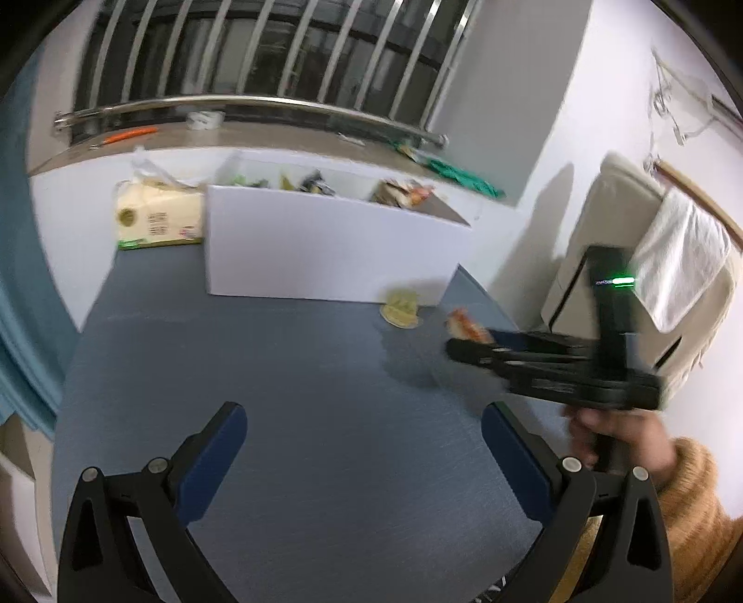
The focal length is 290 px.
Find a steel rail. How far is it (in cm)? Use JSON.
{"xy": [250, 100], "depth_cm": 58.8}
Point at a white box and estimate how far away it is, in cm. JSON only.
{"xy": [324, 249], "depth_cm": 27.3}
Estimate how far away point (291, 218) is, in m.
0.241
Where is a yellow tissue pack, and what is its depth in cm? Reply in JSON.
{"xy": [158, 214], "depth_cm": 27.2}
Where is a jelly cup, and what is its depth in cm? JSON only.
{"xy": [402, 309], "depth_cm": 32.5}
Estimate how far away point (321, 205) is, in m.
0.240
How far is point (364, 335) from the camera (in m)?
0.297
